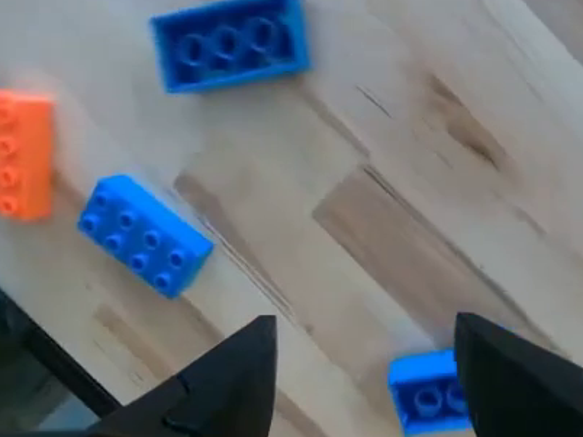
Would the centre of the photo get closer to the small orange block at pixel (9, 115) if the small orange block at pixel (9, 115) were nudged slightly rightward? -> yes
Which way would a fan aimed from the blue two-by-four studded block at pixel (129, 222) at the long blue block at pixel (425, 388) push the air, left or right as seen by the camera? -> right
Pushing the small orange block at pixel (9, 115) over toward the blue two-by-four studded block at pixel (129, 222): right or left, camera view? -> right
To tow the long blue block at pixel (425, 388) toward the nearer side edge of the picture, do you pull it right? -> yes
